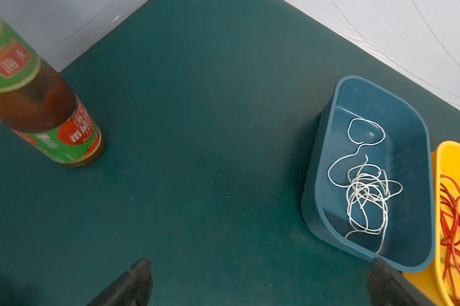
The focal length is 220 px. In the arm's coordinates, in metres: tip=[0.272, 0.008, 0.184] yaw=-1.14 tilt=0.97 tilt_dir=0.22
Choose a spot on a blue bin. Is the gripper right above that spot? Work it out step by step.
Blue bin: pixel (401, 154)
Where the gripper would land: (214, 270)
Offset right in the picture ≈ 0.288 m
Offset up in the picture ≈ 0.159 m
Picture right, in the arm's axes = (cos(yaw), sin(yaw)) = (cos(-1.14), sin(-1.14)) = (0.418, -0.909)
Picture up, in the arm's axes = (-sin(yaw), cos(yaw)) = (0.909, 0.418)
Move = offset right * picture right + offset up * picture up = 0.288 * (0.418, -0.909) + 0.159 * (0.909, 0.418) = (0.265, -0.195) m
New position = tip + move = (0.272, 0.008) + (0.265, -0.195) = (0.537, -0.187) m
Distance to move = sqrt(0.265^2 + (-0.195)^2) = 0.329 m
Lined up (within 0.02 m)? 0.329 >= 0.02, so no
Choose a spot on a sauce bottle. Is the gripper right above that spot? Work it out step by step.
Sauce bottle: pixel (27, 95)
Where the gripper would land: (214, 270)
Offset right in the picture ≈ -0.154 m
Offset up in the picture ≈ 0.105 m
Picture right, in the arm's axes = (cos(yaw), sin(yaw)) = (cos(-1.14), sin(-1.14)) = (0.418, -0.909)
Picture up, in the arm's axes = (-sin(yaw), cos(yaw)) = (0.909, 0.418)
Move = offset right * picture right + offset up * picture up = -0.154 * (0.418, -0.909) + 0.105 * (0.909, 0.418) = (0.031, 0.184) m
New position = tip + move = (0.272, 0.008) + (0.031, 0.184) = (0.303, 0.192) m
Distance to move = sqrt(0.031^2 + 0.184^2) = 0.187 m
Lined up (within 0.02 m)? 0.187 >= 0.02, so no
